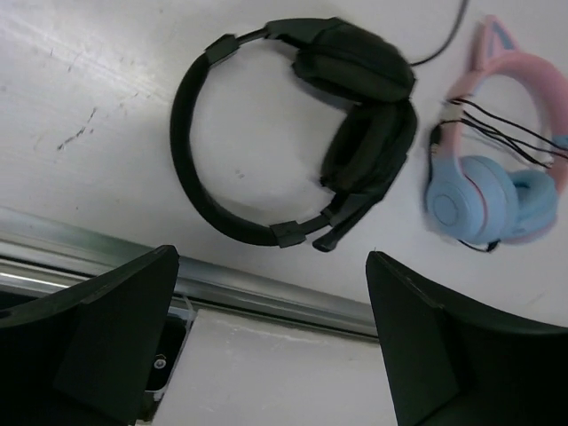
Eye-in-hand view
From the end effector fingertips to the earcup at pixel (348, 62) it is 16 centimeters.
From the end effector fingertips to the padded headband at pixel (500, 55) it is 34 centimeters.
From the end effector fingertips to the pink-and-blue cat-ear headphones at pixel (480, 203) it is 25 centimeters.
